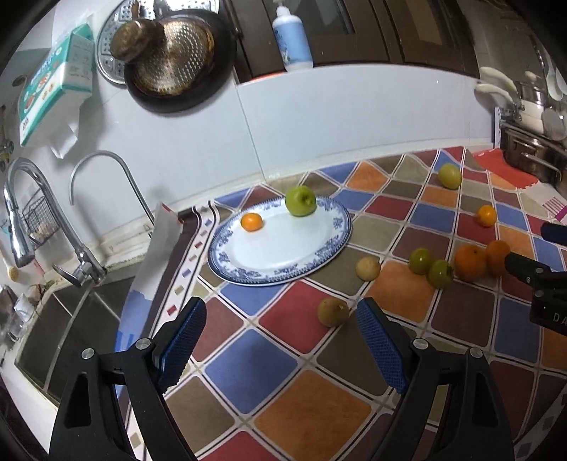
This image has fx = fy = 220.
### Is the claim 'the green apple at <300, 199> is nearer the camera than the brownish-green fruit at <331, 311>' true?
no

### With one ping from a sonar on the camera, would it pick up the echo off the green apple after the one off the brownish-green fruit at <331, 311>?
yes

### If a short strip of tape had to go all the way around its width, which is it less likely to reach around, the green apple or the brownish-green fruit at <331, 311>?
the green apple

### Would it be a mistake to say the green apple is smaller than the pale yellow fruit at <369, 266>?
yes

